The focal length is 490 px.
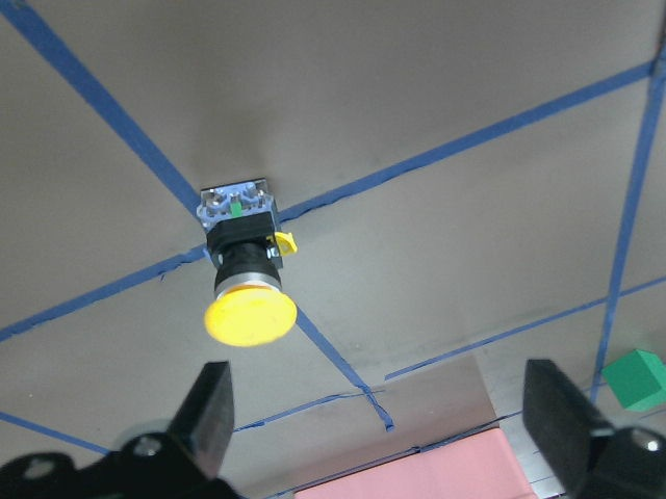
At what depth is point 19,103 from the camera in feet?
0.579

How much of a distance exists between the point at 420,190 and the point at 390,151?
1.38 inches

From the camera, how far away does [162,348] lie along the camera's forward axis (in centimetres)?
32.7

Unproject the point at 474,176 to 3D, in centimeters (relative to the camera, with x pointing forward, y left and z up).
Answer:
(25.5, -6.9, 3.7)

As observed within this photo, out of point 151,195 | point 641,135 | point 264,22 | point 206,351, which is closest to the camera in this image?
point 264,22

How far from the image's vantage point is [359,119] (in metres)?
0.212

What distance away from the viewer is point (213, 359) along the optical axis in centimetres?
35.2

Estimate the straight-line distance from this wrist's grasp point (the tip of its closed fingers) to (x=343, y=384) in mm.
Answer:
286

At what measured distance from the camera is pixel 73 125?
0.615ft

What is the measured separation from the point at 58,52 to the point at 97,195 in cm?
6.9

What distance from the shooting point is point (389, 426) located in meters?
0.550

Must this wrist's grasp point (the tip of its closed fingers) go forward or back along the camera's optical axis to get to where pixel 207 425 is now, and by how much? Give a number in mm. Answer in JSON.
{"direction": "back", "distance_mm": 40}

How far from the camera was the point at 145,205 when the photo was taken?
0.227 m

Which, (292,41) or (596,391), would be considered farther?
(596,391)

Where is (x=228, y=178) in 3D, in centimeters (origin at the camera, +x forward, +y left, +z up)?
(22.4, 5.2, 3.2)

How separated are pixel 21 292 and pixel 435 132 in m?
0.229

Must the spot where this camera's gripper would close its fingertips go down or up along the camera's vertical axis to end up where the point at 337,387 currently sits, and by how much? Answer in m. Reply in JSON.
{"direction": "down", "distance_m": 0.087}

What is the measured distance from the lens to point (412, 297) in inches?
13.41

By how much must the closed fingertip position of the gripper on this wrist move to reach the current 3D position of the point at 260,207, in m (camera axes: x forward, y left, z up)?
(0.066, 0.049, 0.057)

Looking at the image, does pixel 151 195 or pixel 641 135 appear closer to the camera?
pixel 151 195

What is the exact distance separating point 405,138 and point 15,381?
11.73 inches

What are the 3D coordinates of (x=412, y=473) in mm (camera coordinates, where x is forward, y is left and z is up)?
(617, -90, -287)

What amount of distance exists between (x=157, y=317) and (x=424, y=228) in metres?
0.170

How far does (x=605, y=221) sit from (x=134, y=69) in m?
0.286

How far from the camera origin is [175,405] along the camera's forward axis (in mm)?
397

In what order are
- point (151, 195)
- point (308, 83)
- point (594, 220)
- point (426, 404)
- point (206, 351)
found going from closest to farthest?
point (308, 83) < point (151, 195) < point (594, 220) < point (206, 351) < point (426, 404)

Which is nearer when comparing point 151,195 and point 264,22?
point 264,22
